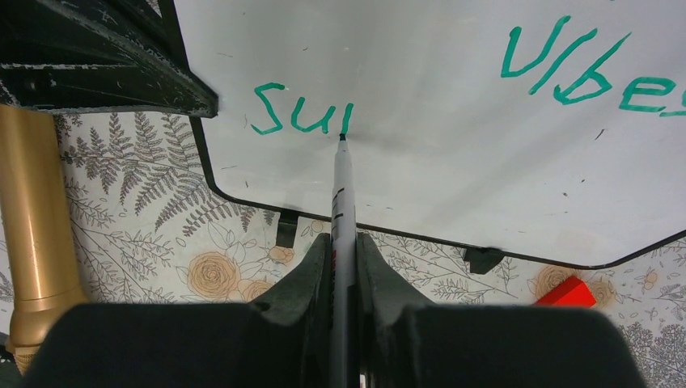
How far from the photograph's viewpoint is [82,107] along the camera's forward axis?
0.153m

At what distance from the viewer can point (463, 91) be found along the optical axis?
145 mm

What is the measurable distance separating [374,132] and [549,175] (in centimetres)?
9.7

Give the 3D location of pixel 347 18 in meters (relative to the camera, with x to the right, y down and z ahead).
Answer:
(0.000, -0.064, 0.124)

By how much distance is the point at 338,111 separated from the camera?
0.535 ft

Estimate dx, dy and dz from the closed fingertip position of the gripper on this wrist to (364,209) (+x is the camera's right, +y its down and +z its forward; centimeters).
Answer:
(1.3, -1.0, 8.5)

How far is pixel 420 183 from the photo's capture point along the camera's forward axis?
0.666ft

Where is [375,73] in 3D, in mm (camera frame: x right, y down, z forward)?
(12, -51, 143)

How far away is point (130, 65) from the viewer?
14.4cm

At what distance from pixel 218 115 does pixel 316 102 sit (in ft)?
0.172

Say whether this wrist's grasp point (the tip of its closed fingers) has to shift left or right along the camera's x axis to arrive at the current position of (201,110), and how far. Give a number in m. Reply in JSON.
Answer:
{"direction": "left", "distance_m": 0.067}

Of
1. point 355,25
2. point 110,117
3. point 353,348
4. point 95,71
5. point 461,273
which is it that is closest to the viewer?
point 353,348

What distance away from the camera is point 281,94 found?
0.520 feet

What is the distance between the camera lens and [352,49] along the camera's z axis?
135mm

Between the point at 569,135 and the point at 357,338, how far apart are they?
0.135m

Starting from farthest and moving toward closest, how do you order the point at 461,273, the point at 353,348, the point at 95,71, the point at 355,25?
the point at 461,273
the point at 95,71
the point at 355,25
the point at 353,348

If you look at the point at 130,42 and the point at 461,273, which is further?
the point at 461,273

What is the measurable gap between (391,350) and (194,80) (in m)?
0.148

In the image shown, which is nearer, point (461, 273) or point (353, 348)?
point (353, 348)

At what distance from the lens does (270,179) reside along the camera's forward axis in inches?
8.49

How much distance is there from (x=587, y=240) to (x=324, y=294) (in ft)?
0.724

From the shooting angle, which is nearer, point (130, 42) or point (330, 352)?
point (330, 352)

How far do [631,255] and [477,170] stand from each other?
5.91 inches

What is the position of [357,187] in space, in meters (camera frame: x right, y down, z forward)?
(0.007, -0.007, 0.213)

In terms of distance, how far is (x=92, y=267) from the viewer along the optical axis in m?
0.265

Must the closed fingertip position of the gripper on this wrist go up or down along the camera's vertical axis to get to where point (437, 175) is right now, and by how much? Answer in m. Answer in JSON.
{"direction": "up", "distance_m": 0.031}

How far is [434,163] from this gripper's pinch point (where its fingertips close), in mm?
71
